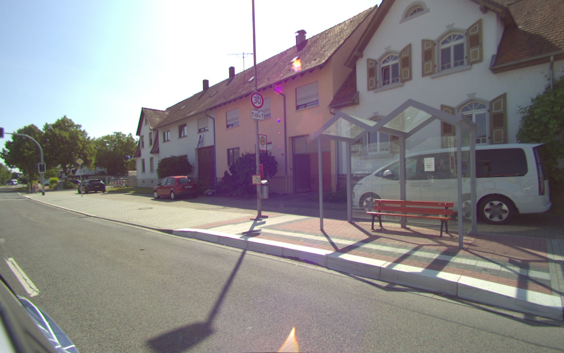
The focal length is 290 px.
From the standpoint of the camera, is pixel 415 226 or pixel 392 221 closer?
pixel 415 226

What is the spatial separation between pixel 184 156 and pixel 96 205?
37.9 feet

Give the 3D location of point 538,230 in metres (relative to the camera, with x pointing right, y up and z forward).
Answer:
(5.79, -1.19, 6.51)

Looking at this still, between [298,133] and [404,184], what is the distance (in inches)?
357

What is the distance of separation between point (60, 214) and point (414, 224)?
15.9m

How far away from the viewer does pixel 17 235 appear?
27.5ft

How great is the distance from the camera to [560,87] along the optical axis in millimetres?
8745

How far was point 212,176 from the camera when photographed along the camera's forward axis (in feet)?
82.9

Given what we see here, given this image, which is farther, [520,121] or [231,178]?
[231,178]

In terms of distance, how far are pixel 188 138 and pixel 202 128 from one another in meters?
2.71

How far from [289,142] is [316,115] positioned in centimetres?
264

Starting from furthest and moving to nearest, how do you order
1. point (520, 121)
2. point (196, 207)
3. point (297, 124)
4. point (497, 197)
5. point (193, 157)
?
point (193, 157), point (297, 124), point (196, 207), point (520, 121), point (497, 197)

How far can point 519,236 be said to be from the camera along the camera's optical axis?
5992mm

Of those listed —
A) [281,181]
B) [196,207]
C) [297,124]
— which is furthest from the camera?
[281,181]

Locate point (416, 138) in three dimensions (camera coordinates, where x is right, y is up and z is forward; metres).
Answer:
(5.72, 1.49, 12.06)

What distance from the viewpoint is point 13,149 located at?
51590 millimetres

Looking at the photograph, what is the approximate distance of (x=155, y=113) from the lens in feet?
123

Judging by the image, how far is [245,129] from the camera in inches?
825

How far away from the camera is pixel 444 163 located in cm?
681

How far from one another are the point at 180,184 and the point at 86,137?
4762cm

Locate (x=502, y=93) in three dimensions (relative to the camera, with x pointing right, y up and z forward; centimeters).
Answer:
(755, 267, 986)

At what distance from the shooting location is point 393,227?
7.49 m

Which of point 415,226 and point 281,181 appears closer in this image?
point 415,226
